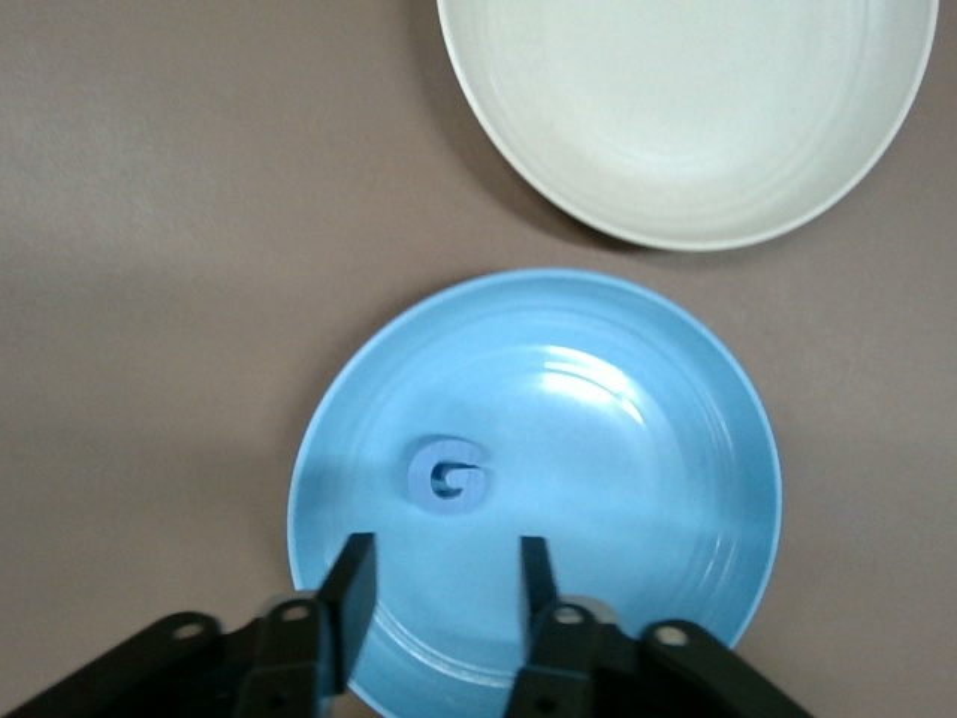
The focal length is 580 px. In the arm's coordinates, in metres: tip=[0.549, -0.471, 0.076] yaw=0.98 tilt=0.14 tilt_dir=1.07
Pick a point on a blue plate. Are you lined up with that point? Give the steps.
Blue plate: at (557, 404)
Spot straight below the gripper: (434, 507)
Gap right in the picture ≈ 0.052 m
Gap up in the picture ≈ 0.040 m
Picture right, in the arm's axes = (cos(yaw), sin(yaw)) = (cos(0.98), sin(0.98)) = (0.557, 0.830)
Picture up, in the arm's axes = (-sin(yaw), cos(yaw)) = (-0.830, 0.557)
Move = gap right × picture right + gap up × picture up = 0.052 × (0.557, 0.830) + 0.040 × (-0.830, 0.557) = (-0.004, 0.065) m
Goal = tip + move = (0.549, -0.471) + (-0.004, 0.065) = (0.545, -0.406) m
Length of the move = √((-0.004)² + 0.065²) = 0.065 m
Lined up (within 0.02 m)? 0.065 ≥ 0.02, so no
